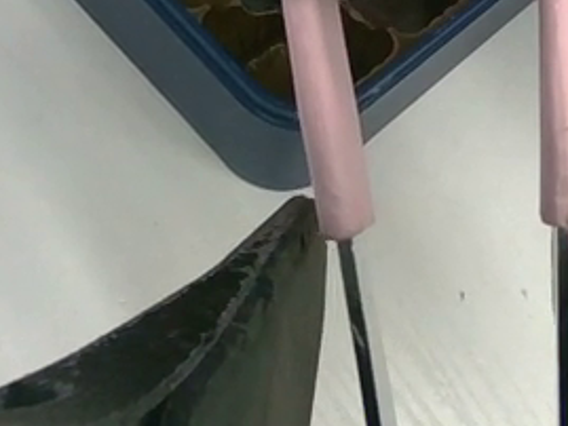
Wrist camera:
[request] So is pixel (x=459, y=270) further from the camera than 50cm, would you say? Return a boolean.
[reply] false
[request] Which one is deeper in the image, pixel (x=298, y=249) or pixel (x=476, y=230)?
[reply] pixel (x=476, y=230)
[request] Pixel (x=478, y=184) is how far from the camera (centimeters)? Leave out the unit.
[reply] 29.7
